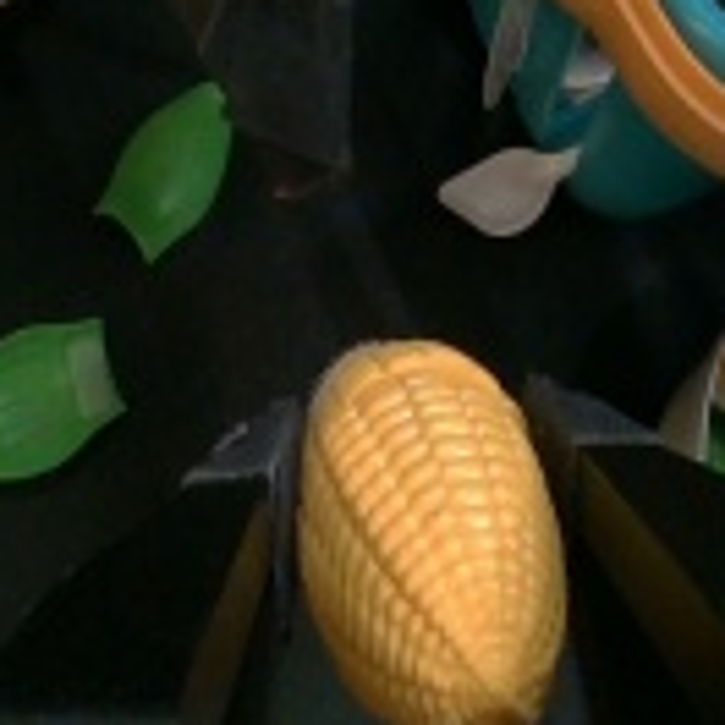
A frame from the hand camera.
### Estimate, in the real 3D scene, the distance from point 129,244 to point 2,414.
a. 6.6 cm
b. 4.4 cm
b

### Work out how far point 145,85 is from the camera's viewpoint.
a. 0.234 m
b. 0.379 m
a

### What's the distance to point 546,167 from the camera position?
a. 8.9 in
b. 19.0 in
a

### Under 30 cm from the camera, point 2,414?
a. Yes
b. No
a

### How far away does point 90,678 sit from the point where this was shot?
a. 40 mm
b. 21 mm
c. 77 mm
c

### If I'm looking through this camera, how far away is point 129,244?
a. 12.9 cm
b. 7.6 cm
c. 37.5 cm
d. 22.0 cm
d

